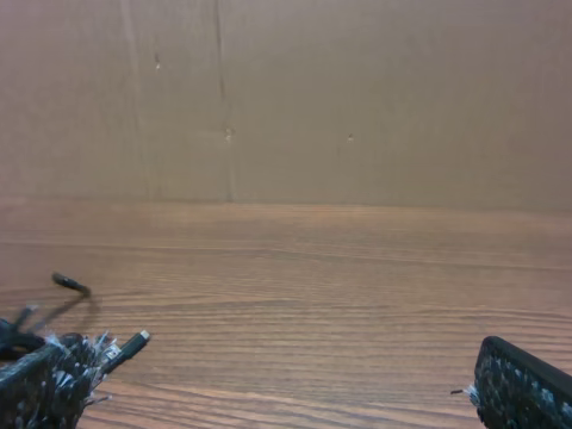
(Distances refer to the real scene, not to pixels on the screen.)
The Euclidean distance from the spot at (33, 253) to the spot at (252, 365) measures 37 centimeters.
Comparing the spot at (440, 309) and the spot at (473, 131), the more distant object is the spot at (473, 131).
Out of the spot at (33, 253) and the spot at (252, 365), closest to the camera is the spot at (252, 365).
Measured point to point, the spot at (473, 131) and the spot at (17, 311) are 62 centimeters apart.
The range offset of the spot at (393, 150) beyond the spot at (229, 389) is 28 centimeters.
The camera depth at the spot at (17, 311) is 40 centimeters.
